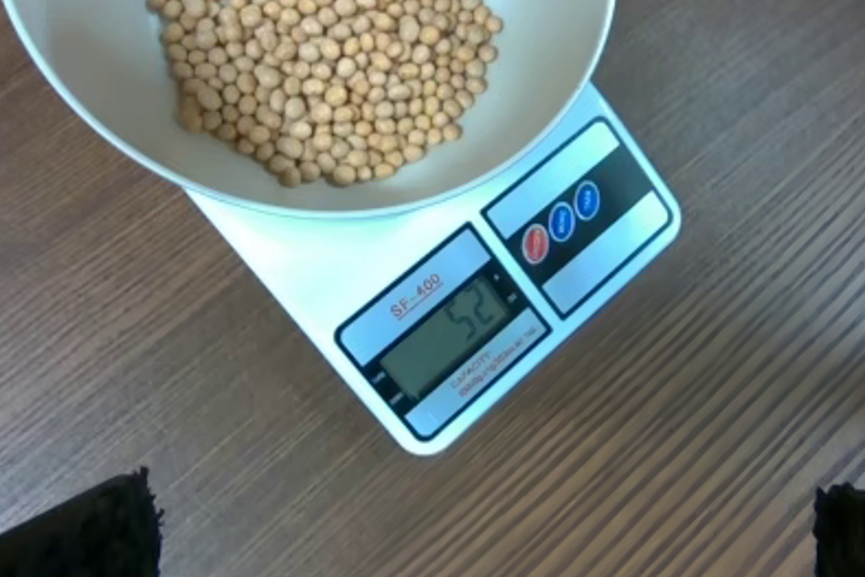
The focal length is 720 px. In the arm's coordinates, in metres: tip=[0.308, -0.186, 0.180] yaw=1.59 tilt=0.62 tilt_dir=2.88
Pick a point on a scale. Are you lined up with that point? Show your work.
Scale: at (437, 295)
Spot straight below the gripper: (409, 421)
Offset right in the image: about 0.009 m
Offset up in the image: about 0.047 m
Image right, in the arm's axes = (cos(yaw), sin(yaw)) = (cos(1.59), sin(1.59)) = (-0.019, 1.000)
Image up, in the arm's axes = (-sin(yaw), cos(yaw)) = (-1.000, -0.019)
Move = offset right * image right + offset up * image up = 0.009 * (-0.019, 1.000) + 0.047 * (-1.000, -0.019) = (-0.047, 0.008) m
Target = tip + move = (0.308, -0.186) + (-0.047, 0.008) = (0.261, -0.178) m
Length of the move = sqrt((-0.047)^2 + 0.008^2) = 0.048 m
Lined up (within 0.02 m)? 0.048 >= 0.02, so no
